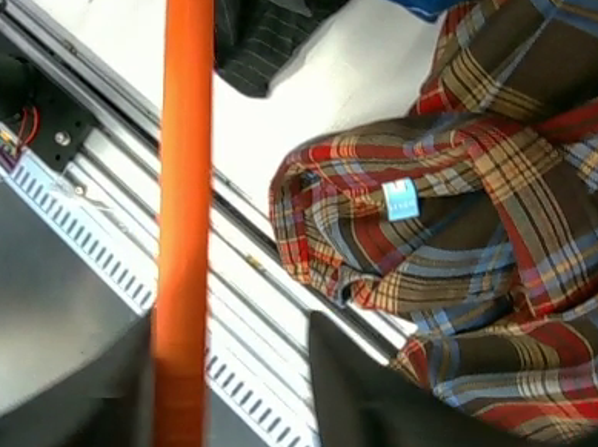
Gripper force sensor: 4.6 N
**Question:** depth check: the brown-red-teal plaid shirt at (544, 220) vs pixel (300, 63), which is farther
**Answer:** pixel (300, 63)

**Question:** Quick one: depth of pixel (154, 106)? [cm] Leave out the unit.
**Answer:** 55.5

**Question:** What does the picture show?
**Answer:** A wrist camera view of a crumpled plaid garment on a white surface beside metal rails, with an orange strip in the foreground.

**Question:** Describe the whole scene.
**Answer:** A crumpled plaid garment with a small light blue tag lies on a white surface on the right, with a dark pinstriped cloth near the top. Metal rails and a slotted white strip run diagonally across the left side. A vertical orange strip and blurry dark gripper parts are in the foreground.

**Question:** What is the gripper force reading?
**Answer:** 4.6 N

**Question:** Estimate how far from the lens pixel (437, 14) is. [cm] Leave out the unit.
**Answer:** 34.9

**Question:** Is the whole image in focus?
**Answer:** No, the dark gripper parts at the bottom are blurry, while the plaid cloth is fairly clear.

